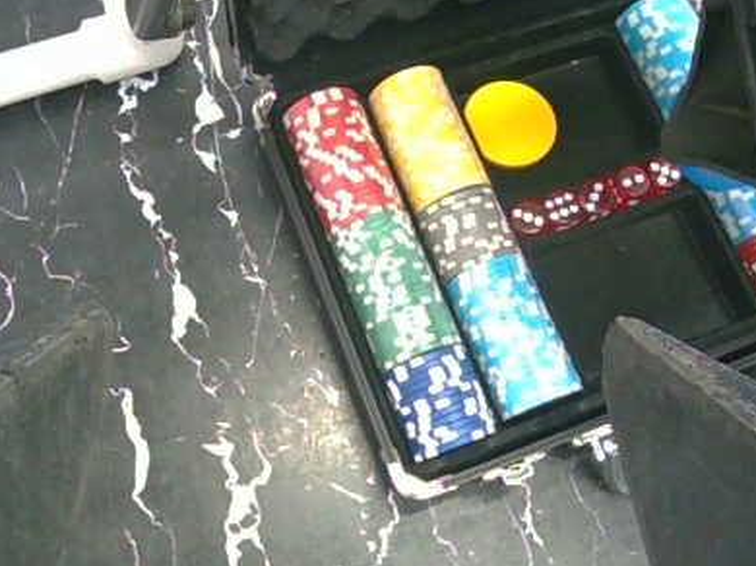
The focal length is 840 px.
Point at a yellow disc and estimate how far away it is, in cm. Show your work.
Position in the image: (510, 113)
Edge pixels: (492, 81), (533, 163)
Span in pixels = √((533 − 492)² + (163 − 81)²) = 92 px
True span ≈ 4.9 cm
Depth = focal length × true span ÷ span in pixels = 840 × 4.9 ÷ 92 = 44.7 cm
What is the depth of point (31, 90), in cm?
42.7
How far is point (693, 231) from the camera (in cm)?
42.9
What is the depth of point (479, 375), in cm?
37.7
